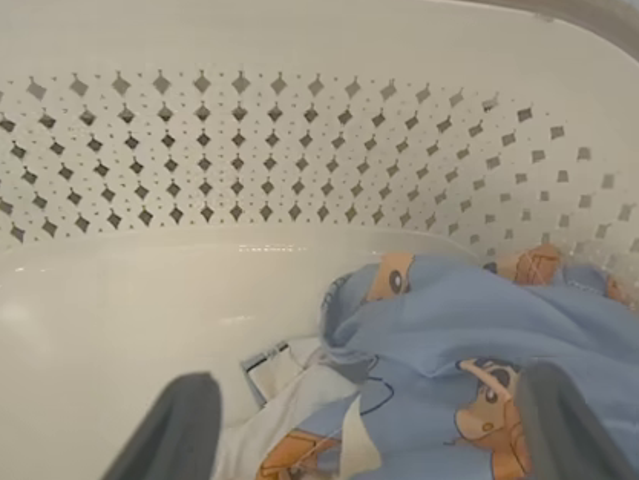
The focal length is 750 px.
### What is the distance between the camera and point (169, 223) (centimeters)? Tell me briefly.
In camera coordinates, point (169, 223) has a depth of 29.9 cm.

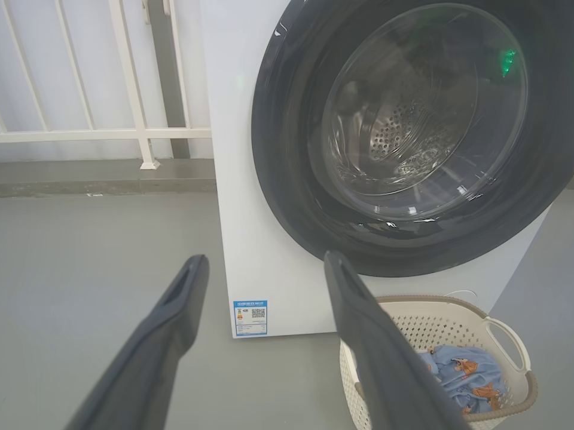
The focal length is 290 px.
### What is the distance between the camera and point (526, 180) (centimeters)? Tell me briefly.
In camera coordinates, point (526, 180) has a depth of 44.7 cm.

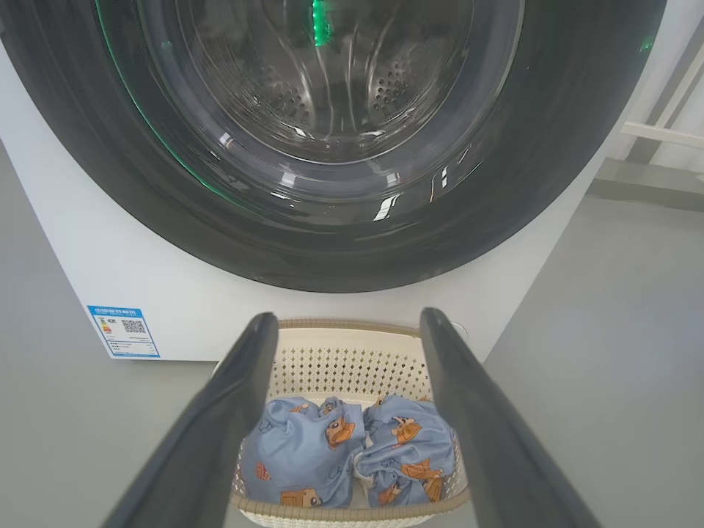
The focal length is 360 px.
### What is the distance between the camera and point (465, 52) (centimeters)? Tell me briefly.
In camera coordinates, point (465, 52) has a depth of 30.8 cm.

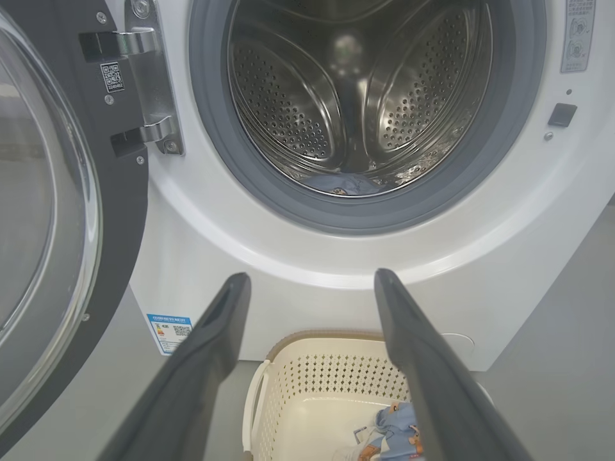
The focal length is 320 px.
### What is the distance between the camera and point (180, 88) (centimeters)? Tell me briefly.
In camera coordinates, point (180, 88) has a depth of 29.0 cm.

